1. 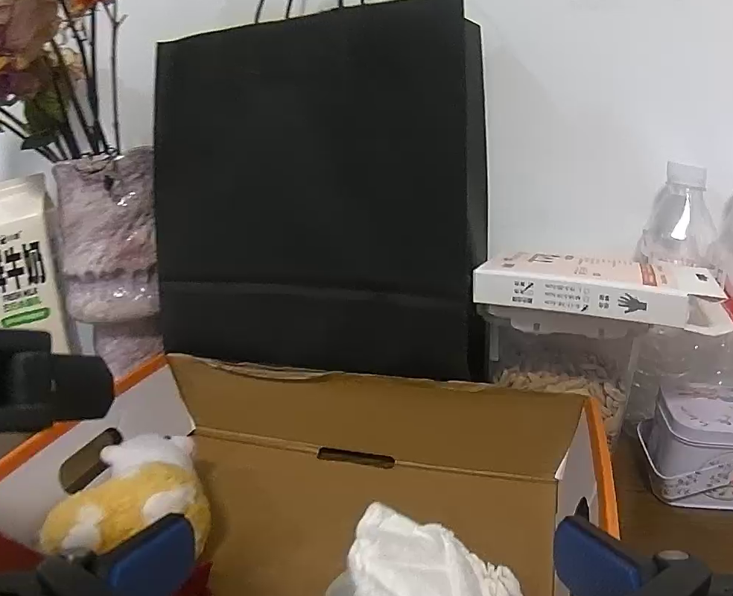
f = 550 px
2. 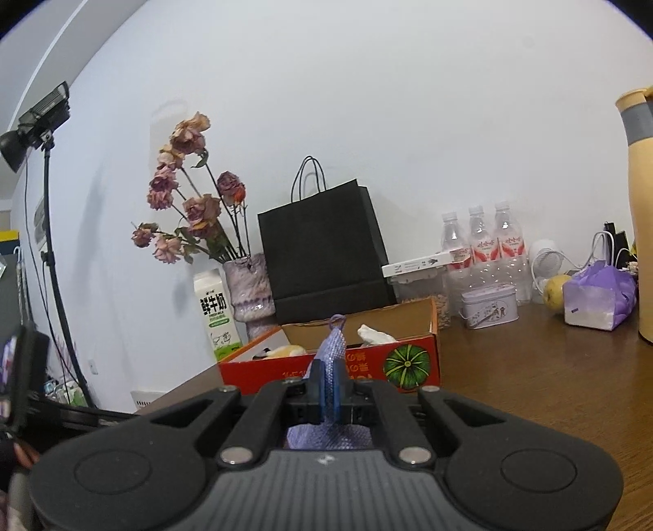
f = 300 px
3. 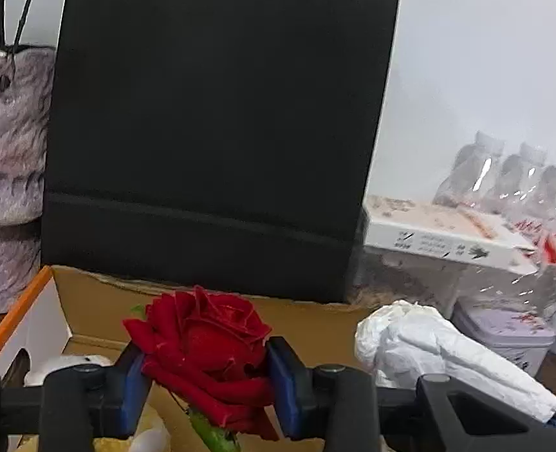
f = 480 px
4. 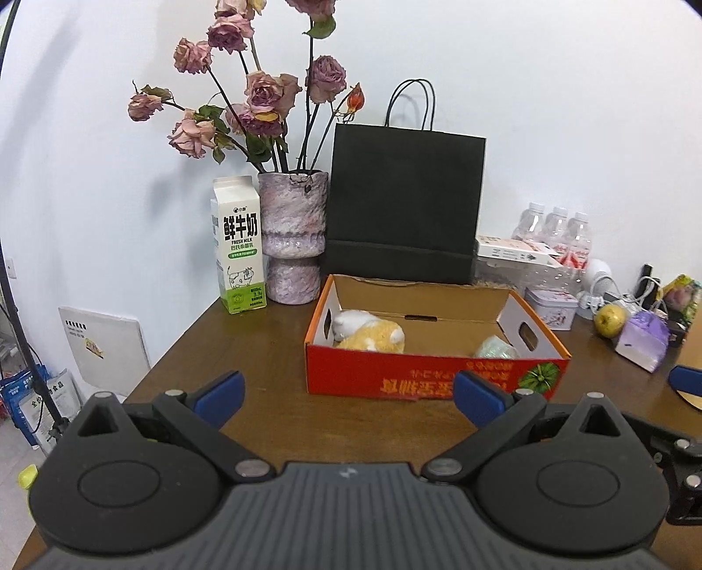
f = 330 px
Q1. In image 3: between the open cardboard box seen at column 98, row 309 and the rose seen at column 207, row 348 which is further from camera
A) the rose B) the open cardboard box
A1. B

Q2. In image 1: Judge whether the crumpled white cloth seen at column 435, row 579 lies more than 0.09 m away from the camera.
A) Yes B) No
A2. A

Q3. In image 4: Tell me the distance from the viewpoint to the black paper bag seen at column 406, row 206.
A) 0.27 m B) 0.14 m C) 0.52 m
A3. C

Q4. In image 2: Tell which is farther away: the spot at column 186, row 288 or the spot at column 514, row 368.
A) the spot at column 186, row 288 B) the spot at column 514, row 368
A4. A

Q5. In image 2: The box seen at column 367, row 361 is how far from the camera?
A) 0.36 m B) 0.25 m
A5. A

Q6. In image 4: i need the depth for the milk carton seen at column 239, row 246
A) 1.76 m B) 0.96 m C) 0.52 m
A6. C

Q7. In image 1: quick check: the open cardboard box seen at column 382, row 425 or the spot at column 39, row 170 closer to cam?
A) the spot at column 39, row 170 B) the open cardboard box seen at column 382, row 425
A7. B

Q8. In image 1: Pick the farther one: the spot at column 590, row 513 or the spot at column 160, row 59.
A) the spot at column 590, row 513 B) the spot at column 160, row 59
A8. B

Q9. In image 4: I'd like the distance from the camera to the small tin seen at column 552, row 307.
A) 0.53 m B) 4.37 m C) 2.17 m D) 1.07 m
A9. A

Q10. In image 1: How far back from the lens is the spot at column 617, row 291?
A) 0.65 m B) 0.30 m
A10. B

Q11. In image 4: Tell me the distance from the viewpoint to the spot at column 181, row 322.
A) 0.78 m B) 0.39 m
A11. A

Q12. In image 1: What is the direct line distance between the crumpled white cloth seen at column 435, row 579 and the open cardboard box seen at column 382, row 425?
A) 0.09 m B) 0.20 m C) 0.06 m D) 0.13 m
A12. B

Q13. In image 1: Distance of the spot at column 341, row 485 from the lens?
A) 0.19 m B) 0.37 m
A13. B

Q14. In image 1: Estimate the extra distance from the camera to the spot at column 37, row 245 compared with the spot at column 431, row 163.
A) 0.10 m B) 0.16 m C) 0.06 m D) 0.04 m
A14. A

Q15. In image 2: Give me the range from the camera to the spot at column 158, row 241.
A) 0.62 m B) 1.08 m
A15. A

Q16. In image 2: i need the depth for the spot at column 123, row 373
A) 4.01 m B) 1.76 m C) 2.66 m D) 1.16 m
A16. D

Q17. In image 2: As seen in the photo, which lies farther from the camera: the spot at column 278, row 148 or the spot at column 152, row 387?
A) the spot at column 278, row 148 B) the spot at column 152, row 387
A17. B

